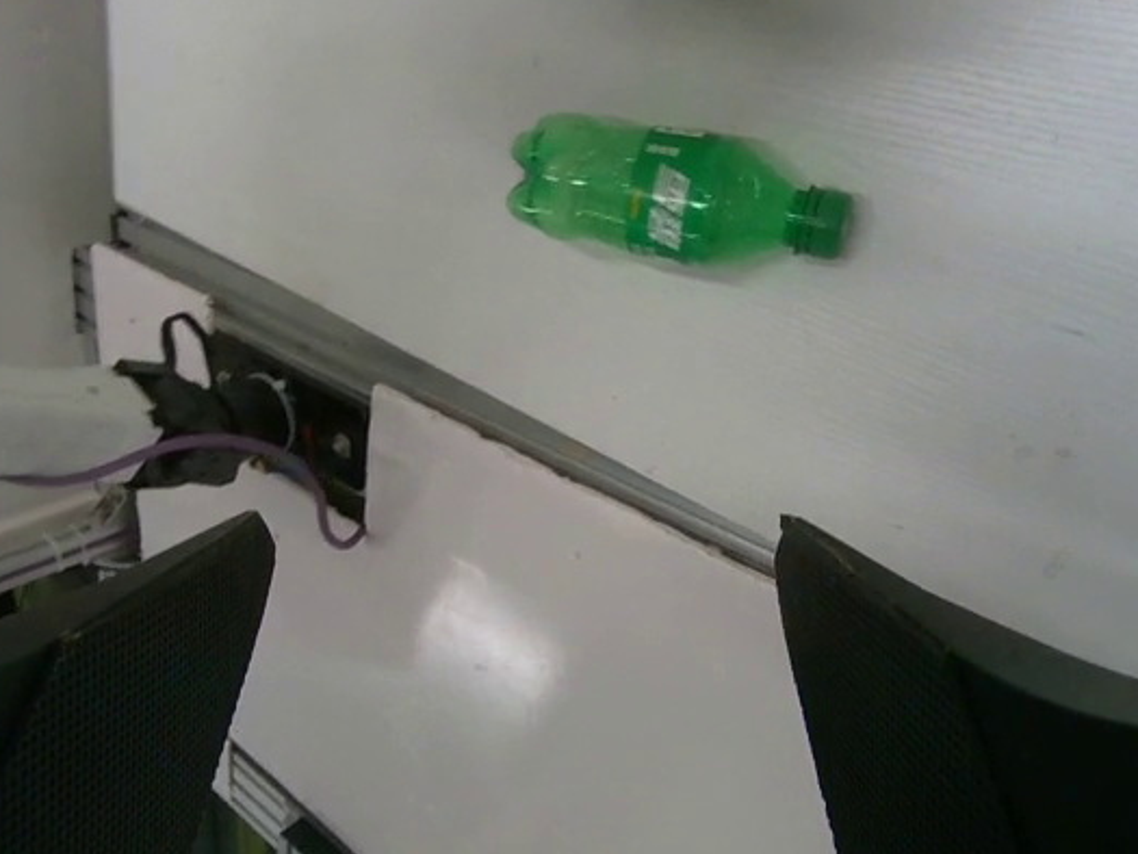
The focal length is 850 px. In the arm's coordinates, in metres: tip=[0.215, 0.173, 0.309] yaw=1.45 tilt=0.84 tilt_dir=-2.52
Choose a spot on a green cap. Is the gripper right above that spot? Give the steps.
Green cap: pixel (820, 220)
Going straight down, the gripper lands at: (949, 314)
Error right in the image ≈ -0.053 m
Error up in the image ≈ 0.039 m
Image right, in the arm's axes = (cos(yaw), sin(yaw)) = (cos(1.45), sin(1.45)) = (0.121, 0.993)
Image up, in the arm's axes = (-sin(yaw), cos(yaw)) = (-0.993, 0.121)
Move = error right * image right + error up * image up = -0.053 * (0.121, 0.993) + 0.039 * (-0.993, 0.121) = (-0.045, -0.048) m
New position = tip + move = (0.215, 0.173) + (-0.045, -0.048) = (0.170, 0.125) m
Length of the move = sqrt((-0.045)^2 + (-0.048)^2) = 0.066 m
Lined up (within 0.02 m)? 0.066 >= 0.02, so no
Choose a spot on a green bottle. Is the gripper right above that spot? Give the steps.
Green bottle: pixel (699, 198)
Going straight down, the gripper lands at: (949, 314)
Error right in the image ≈ -0.098 m
Error up in the image ≈ 0.047 m
Image right, in the arm's axes = (cos(yaw), sin(yaw)) = (cos(1.45), sin(1.45)) = (0.121, 0.993)
Image up, in the arm's axes = (-sin(yaw), cos(yaw)) = (-0.993, 0.121)
Move = error right * image right + error up * image up = -0.098 * (0.121, 0.993) + 0.047 * (-0.993, 0.121) = (-0.059, -0.092) m
New position = tip + move = (0.215, 0.173) + (-0.059, -0.092) = (0.156, 0.081) m
Length of the move = sqrt((-0.059)^2 + (-0.092)^2) = 0.109 m
Lined up (within 0.02 m)? 0.109 >= 0.02, so no
